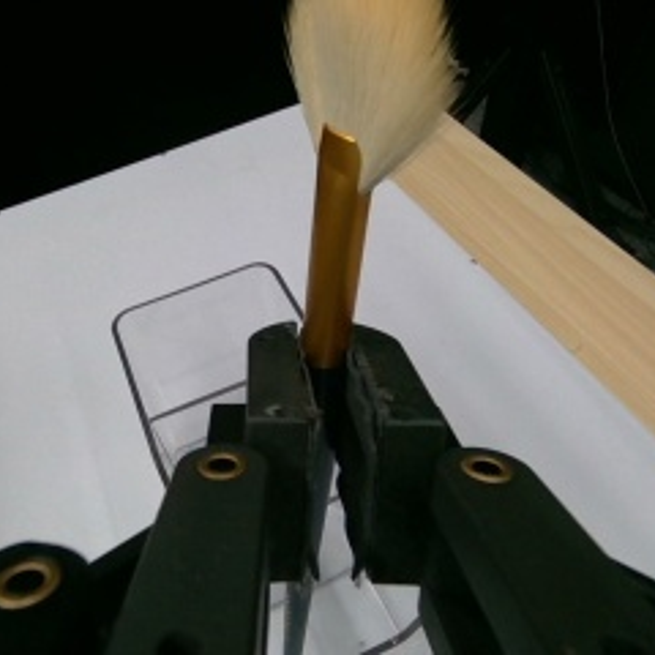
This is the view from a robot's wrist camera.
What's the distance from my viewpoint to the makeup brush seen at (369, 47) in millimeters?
78
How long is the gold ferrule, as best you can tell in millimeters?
36
